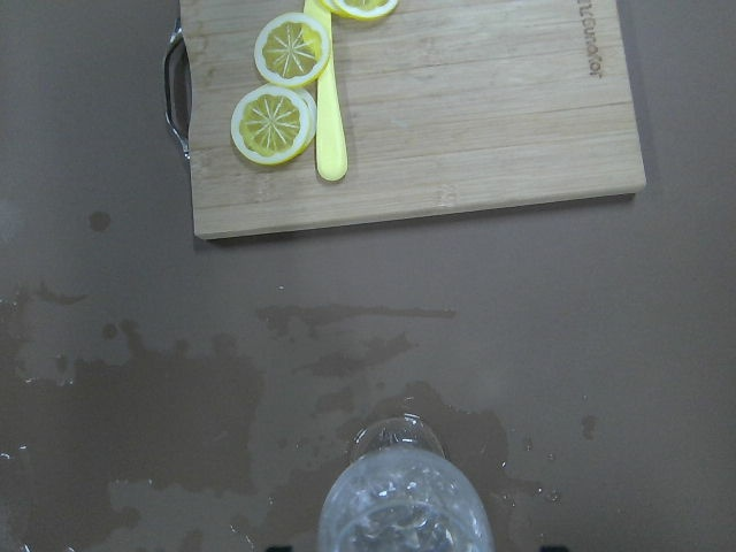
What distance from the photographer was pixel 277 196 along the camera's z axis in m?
0.39

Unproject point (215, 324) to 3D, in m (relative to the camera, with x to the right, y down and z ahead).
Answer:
(-0.115, 0.038, 0.398)

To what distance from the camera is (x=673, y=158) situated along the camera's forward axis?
1.311ft

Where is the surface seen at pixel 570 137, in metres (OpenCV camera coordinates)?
(0.147, -0.100, 0.387)

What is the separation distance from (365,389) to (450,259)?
0.376 ft

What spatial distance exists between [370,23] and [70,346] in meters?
0.33

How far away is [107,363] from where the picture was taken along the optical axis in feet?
1.30

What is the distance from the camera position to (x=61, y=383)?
1.302 feet

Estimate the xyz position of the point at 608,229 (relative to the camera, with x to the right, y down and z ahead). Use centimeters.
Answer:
(17.8, -3.3, 39.5)

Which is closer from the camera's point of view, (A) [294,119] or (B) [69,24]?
(A) [294,119]

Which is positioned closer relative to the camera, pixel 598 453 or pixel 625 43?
pixel 598 453

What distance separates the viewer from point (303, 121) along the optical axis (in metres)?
0.39

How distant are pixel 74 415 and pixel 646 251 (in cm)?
44.0

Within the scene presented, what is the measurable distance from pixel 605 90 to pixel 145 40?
35.9cm

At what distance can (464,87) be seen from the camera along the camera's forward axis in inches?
15.54

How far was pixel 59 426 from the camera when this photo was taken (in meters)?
0.39

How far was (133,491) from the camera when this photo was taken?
385mm

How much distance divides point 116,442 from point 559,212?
36.9cm

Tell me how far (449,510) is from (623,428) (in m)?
0.21

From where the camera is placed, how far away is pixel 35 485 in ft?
1.27

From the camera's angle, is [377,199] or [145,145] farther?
[145,145]
